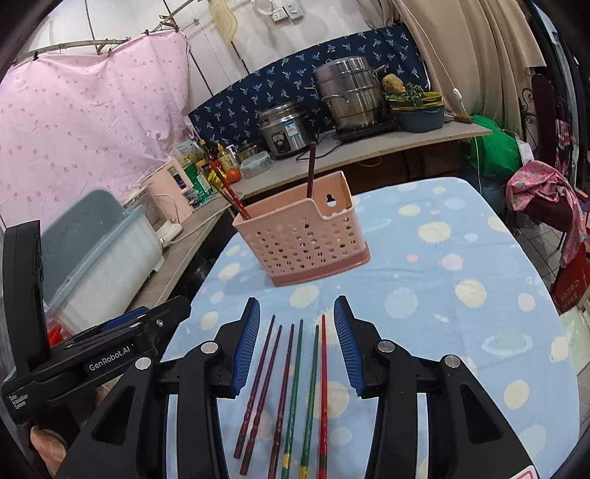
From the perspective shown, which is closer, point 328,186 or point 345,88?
point 328,186

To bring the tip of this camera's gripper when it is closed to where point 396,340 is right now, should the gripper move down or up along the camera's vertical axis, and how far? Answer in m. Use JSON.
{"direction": "down", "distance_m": 0.078}

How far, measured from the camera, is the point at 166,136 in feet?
3.423

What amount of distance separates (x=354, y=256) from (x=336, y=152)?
2.042 feet

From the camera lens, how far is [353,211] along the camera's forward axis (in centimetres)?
32.7

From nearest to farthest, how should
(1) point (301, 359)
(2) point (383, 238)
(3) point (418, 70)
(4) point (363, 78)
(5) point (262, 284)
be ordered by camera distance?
(1) point (301, 359)
(2) point (383, 238)
(5) point (262, 284)
(4) point (363, 78)
(3) point (418, 70)

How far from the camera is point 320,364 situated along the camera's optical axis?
267mm

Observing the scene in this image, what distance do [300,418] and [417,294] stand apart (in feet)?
0.729

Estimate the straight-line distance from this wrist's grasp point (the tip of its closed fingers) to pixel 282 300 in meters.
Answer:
0.267

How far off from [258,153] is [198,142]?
0.565m

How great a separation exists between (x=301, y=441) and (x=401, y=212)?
441mm

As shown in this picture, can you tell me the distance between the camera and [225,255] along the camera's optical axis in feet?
2.011

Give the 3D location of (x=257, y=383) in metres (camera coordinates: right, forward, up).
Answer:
(-0.055, 0.277, -0.189)

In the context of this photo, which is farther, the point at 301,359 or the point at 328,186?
the point at 328,186

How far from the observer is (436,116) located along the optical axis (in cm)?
65.1

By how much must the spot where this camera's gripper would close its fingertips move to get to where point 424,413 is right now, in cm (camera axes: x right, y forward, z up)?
(13.1, 3.2, -13.6)

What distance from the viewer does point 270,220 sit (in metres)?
0.336

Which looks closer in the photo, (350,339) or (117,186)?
(350,339)

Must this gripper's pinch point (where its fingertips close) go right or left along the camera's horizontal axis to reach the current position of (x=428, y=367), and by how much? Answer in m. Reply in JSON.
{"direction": "right", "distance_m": 0.047}

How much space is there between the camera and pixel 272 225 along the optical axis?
34.0 cm

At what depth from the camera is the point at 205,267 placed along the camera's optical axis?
792 mm

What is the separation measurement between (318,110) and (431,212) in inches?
41.50

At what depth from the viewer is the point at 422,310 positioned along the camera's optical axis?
260 millimetres

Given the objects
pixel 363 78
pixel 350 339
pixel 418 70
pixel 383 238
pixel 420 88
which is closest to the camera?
pixel 350 339

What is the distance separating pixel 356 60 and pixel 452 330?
0.969 meters

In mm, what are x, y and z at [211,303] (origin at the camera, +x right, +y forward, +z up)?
(-187, 466, -123)

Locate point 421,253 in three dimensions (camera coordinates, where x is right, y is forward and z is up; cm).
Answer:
(20.3, 33.2, -0.9)
